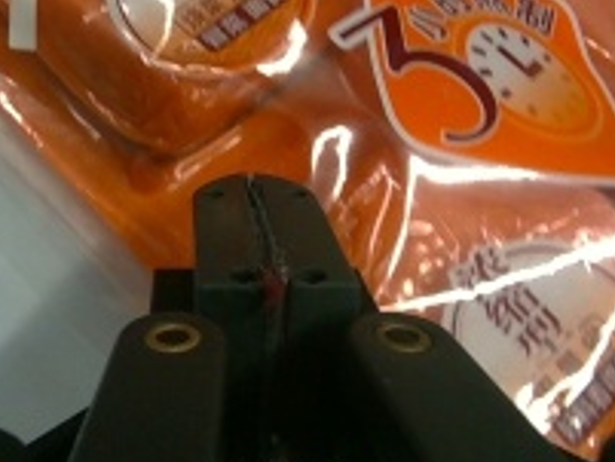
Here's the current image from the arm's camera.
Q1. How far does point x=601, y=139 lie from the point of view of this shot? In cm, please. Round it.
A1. About 11 cm.

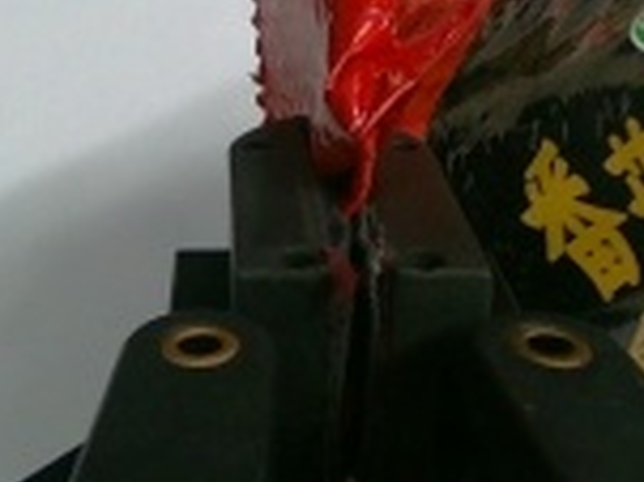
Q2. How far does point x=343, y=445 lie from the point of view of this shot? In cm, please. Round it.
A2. About 9 cm.

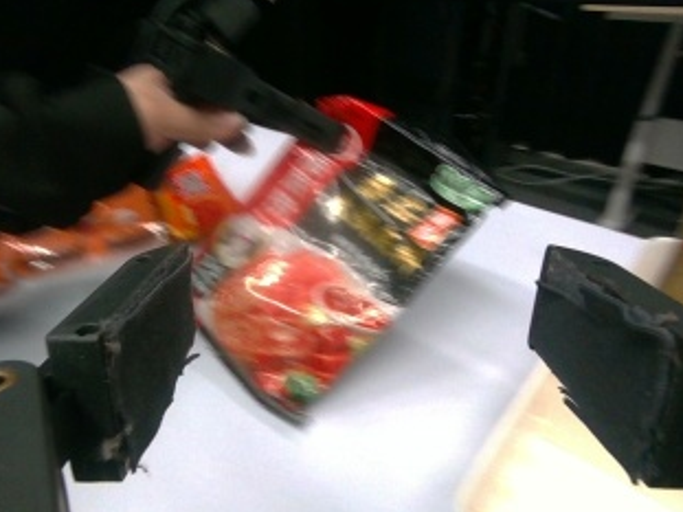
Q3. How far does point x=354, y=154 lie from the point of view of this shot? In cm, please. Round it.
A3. About 35 cm.

